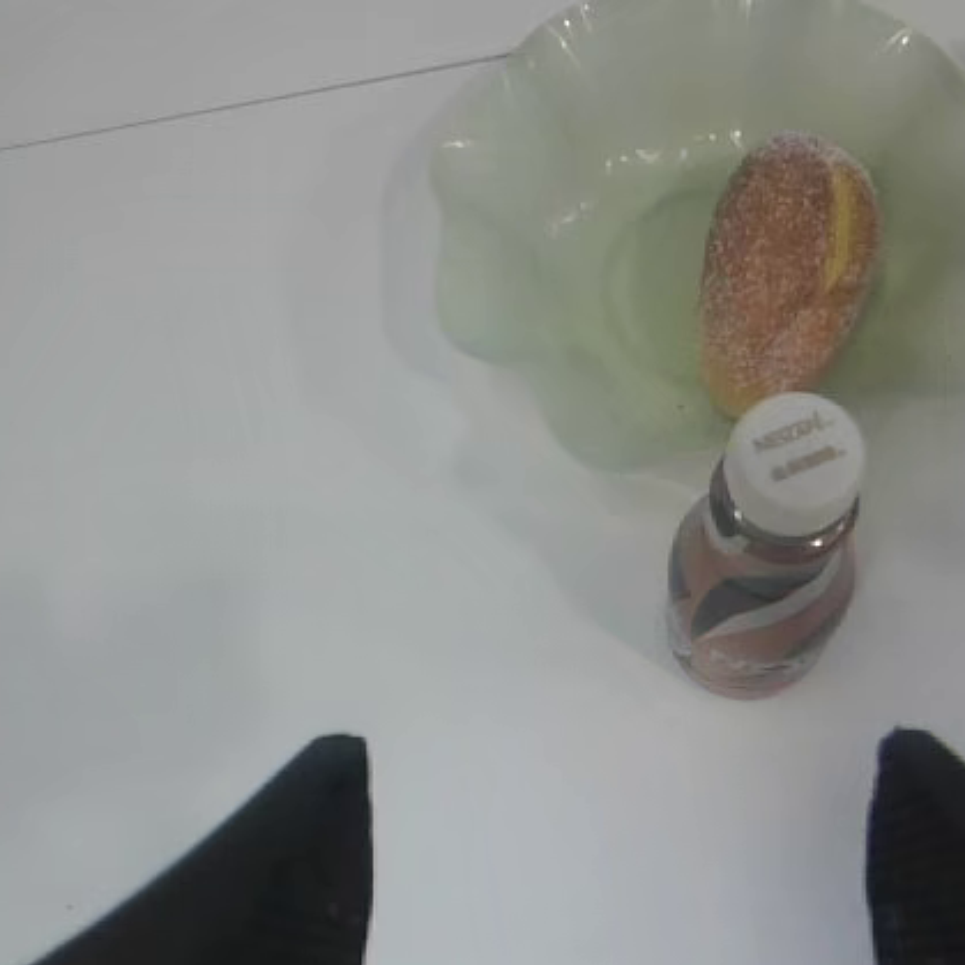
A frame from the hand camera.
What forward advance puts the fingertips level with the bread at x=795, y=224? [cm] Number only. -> 30.7
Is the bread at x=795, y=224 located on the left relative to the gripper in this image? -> No.
